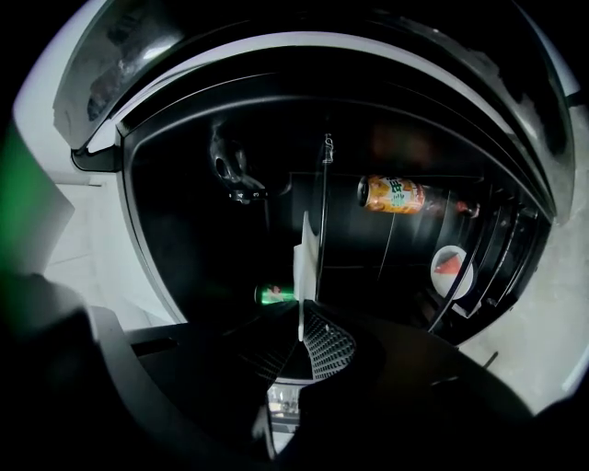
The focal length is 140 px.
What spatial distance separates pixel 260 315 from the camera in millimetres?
76

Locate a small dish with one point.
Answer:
[451, 269]

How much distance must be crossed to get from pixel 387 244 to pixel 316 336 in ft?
1.05

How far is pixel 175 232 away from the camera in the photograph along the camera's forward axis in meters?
0.10

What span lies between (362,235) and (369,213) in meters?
0.06

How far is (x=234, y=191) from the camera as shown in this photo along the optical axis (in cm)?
11.0

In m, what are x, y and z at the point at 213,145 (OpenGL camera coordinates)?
(-0.060, 0.062, -0.079)

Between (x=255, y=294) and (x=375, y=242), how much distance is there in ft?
1.00

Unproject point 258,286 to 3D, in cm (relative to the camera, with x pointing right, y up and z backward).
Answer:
(-8.5, -10.8, -27.1)

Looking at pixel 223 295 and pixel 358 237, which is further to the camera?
pixel 358 237

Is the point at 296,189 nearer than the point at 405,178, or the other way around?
the point at 405,178

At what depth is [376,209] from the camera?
0.679 feet

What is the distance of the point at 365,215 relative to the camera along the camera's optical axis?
0.992ft

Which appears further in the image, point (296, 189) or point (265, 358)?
point (296, 189)

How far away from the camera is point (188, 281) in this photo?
119 mm

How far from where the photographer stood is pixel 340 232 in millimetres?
315

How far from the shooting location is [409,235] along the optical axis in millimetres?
311

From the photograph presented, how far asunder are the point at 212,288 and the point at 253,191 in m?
0.13
